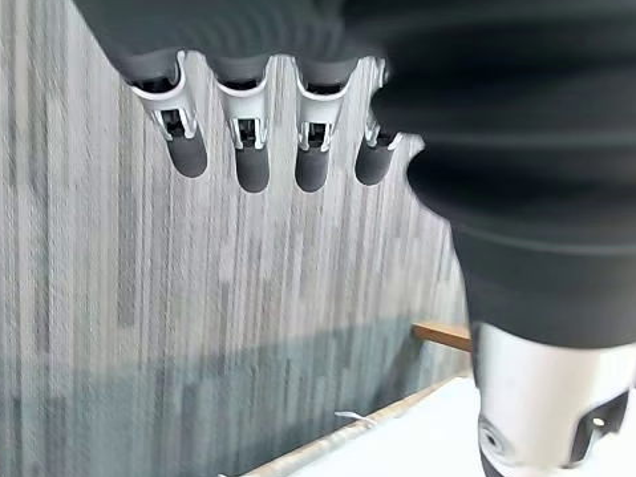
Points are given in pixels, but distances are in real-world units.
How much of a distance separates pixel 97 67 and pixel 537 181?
0.643m

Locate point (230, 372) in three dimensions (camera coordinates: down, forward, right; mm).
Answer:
(253, 760, -165)

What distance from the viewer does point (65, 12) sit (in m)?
0.543

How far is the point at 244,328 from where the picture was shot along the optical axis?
0.771 metres

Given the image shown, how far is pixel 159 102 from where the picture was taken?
128 millimetres

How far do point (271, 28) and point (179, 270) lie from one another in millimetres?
646

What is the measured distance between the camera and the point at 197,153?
0.157m

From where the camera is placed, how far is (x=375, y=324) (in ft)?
3.323

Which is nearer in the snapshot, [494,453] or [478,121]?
[478,121]

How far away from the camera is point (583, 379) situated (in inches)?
3.27

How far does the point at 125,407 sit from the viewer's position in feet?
2.087

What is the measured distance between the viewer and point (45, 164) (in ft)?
1.775

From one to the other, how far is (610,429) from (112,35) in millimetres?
136

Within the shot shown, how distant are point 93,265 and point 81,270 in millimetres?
17

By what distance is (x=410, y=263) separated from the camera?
3.530 ft

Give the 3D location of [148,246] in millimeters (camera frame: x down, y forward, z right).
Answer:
(13, 636, -261)

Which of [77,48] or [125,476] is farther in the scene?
[125,476]

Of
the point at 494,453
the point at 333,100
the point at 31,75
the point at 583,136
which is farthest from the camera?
the point at 31,75

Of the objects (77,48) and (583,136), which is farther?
(77,48)

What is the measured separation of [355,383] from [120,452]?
21.27 inches

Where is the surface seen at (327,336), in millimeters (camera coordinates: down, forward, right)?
(221, 914, 21)

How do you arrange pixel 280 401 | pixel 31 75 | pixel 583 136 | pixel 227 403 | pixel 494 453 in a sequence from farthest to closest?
pixel 280 401 > pixel 227 403 > pixel 31 75 > pixel 494 453 > pixel 583 136

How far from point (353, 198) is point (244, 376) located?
1.438ft
